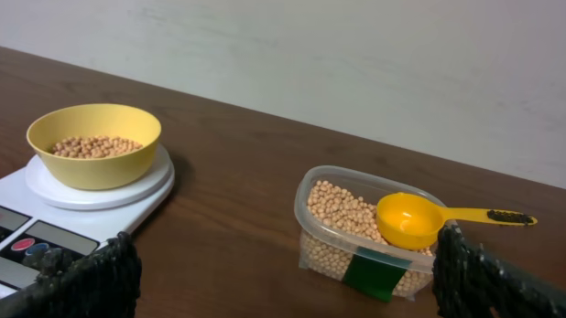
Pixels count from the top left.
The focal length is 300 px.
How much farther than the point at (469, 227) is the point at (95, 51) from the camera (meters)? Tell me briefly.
The range offset of the point at (95, 51) beyond the point at (469, 227) is 0.239 meters.
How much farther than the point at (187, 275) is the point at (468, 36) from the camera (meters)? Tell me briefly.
The range offset of the point at (468, 36) beyond the point at (187, 275) is 0.199 meters.
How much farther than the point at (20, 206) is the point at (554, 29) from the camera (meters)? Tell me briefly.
The range offset of the point at (554, 29) beyond the point at (20, 206) is 0.182 meters.
